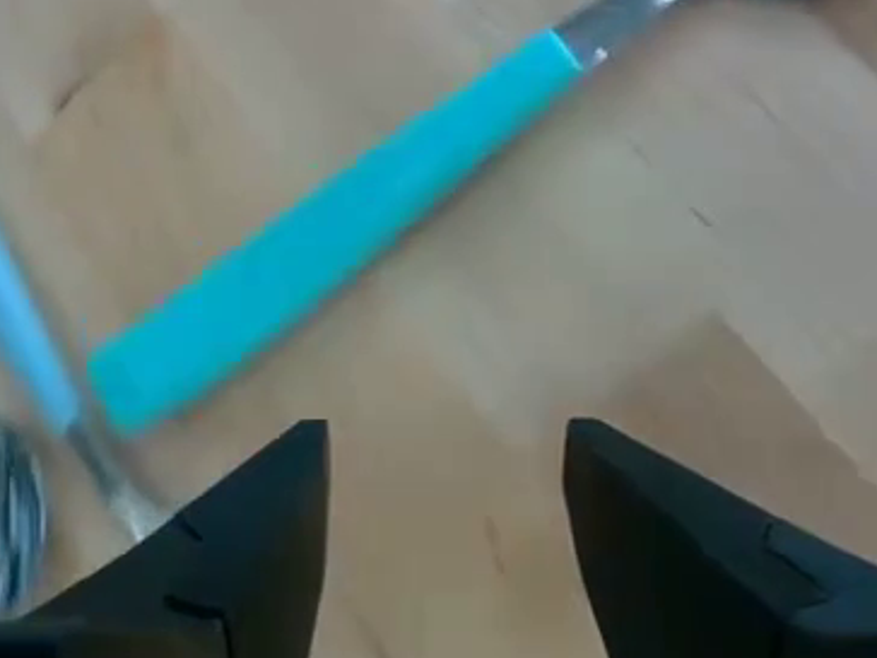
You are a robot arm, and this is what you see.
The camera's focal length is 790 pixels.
Is the gripper pointing at the teal-handled spoon at x=345, y=213 tightly enough, meaning within 2 centimeters? Return a boolean.

False

How much distance separates the camera from the teal-handled spoon at x=345, y=213, in centimetres? A rough figure will do.

Approx. 14 centimeters.

